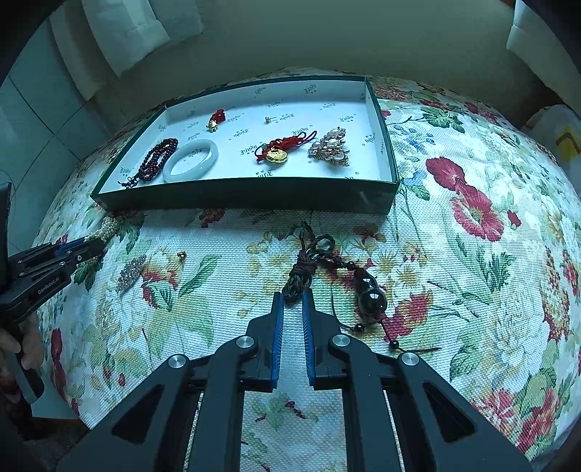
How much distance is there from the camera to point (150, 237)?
18.1 cm

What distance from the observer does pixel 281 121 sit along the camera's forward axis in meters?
0.24

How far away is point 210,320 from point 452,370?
6.42 inches

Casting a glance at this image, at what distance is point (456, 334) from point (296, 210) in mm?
149

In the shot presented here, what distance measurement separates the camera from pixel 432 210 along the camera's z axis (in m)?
0.15

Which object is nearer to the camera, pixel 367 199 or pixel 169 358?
pixel 169 358

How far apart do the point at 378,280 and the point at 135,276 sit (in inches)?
7.62

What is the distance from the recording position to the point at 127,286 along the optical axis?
0.15 m

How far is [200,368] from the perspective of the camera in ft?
0.22

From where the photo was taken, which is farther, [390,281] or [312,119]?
[312,119]

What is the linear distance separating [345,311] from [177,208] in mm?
174

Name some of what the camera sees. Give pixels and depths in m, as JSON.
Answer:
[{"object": "small gold earring", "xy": [181, 255], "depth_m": 0.159}, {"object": "bead pendant", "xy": [368, 296], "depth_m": 0.118}, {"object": "floral cloth", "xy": [471, 254], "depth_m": 0.131}]

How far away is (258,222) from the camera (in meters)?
0.17

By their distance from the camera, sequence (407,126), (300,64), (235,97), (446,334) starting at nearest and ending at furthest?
(446,334)
(407,126)
(235,97)
(300,64)

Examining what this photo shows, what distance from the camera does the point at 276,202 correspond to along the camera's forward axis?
0.17 metres

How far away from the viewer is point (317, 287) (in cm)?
13.9

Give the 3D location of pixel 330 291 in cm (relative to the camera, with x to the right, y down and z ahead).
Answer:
(2.4, 3.1, 13.6)

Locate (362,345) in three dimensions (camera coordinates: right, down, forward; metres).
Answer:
(0.026, 0.039, 0.074)
